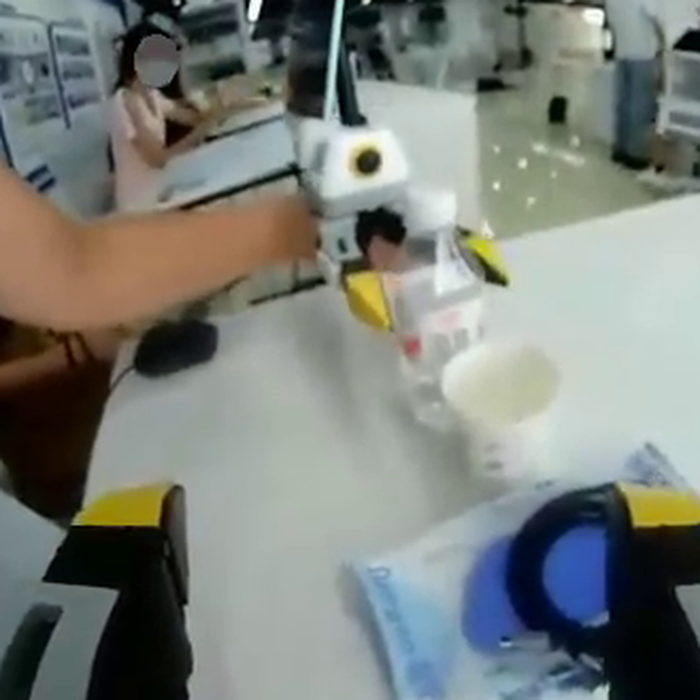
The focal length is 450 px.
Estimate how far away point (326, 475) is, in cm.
30.1
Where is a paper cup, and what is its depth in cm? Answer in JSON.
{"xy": [498, 388], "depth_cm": 25.3}
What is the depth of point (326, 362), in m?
0.413
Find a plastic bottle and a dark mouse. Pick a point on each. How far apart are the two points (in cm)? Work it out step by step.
Plastic bottle: at (437, 292), depth ≈ 27.0 cm
Dark mouse: at (181, 345), depth ≈ 43.0 cm
Gap across the image ≈ 25.1 cm
Depth gap = 43.0 − 27.0 = 16.0 cm
Total distance = √(gap across the image² + depth gap²) = √(25.1² + 16.0²) = 29.8 cm
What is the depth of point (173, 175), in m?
0.616
